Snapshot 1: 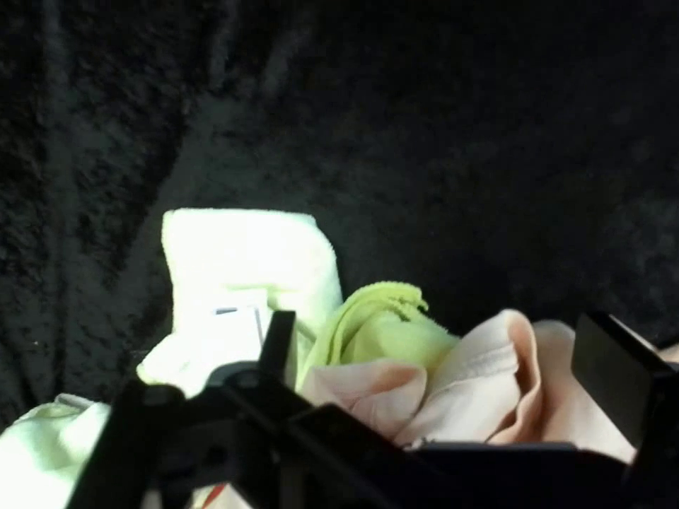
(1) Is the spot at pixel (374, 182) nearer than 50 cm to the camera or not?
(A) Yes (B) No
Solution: A
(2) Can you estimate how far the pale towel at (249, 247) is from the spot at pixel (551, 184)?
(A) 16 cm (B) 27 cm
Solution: A
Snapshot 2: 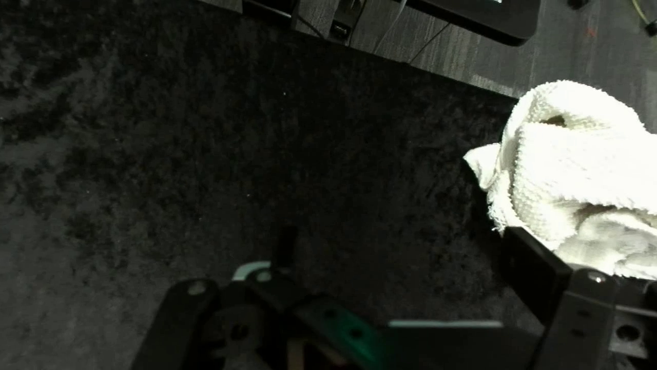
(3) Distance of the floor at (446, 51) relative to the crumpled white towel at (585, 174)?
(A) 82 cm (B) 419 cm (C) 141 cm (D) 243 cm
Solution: C
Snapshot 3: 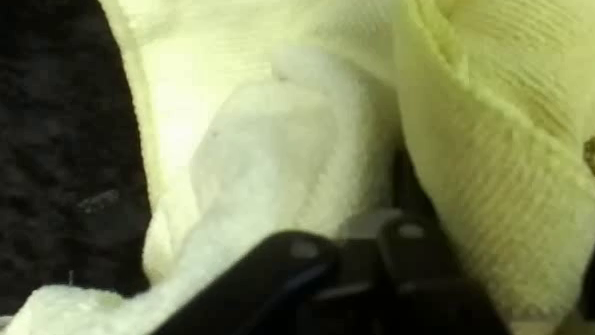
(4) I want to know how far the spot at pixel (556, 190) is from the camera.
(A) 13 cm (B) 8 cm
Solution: A
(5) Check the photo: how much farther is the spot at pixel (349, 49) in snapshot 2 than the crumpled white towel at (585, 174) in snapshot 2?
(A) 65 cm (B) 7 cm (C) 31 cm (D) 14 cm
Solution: B
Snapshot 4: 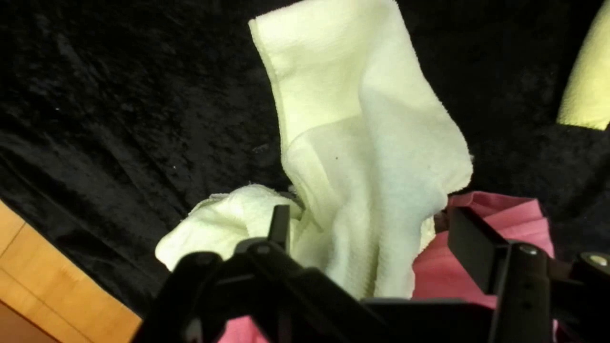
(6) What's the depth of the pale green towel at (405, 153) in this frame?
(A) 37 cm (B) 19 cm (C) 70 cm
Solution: B
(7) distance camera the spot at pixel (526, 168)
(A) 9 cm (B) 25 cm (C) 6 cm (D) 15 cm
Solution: B
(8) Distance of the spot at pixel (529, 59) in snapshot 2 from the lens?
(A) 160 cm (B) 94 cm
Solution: A
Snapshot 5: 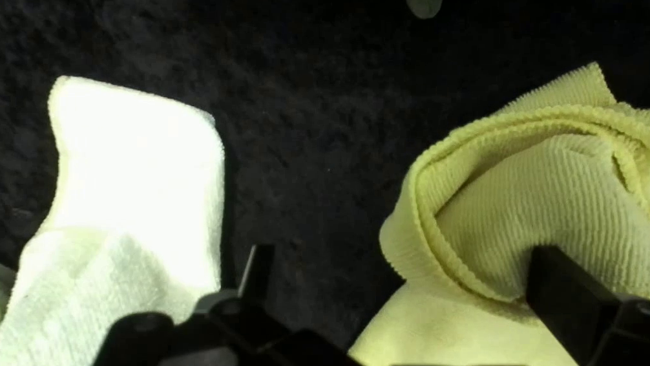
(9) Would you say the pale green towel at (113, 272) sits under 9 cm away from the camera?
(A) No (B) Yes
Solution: A
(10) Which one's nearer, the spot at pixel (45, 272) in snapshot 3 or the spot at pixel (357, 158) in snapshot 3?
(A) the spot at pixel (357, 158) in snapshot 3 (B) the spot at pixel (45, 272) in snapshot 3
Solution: A
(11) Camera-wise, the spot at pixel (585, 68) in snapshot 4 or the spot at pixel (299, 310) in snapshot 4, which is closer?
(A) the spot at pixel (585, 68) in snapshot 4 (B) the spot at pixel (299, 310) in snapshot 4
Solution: B
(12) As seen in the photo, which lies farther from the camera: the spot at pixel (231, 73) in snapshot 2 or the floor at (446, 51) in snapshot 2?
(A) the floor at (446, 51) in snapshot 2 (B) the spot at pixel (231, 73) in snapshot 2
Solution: A
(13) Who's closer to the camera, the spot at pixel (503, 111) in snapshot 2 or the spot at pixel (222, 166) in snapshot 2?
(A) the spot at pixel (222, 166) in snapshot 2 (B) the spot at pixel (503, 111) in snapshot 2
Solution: A
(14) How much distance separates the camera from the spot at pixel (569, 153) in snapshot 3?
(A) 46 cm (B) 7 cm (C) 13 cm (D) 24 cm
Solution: C
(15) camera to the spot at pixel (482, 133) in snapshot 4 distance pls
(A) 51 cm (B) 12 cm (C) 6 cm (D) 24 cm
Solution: D
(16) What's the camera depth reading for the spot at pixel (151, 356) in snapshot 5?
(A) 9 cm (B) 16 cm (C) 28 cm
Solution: A
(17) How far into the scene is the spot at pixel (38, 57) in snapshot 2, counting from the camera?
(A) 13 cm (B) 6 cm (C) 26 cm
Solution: C
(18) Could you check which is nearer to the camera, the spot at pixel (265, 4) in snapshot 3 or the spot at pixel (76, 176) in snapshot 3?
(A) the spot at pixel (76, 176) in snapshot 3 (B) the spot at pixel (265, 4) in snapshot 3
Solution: B
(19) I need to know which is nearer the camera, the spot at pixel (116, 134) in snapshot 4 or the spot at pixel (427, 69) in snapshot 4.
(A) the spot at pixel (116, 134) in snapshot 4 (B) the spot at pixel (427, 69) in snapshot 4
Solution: B
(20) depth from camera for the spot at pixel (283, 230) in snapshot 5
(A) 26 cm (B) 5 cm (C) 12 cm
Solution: A
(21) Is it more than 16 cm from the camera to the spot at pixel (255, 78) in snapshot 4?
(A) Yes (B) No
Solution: A
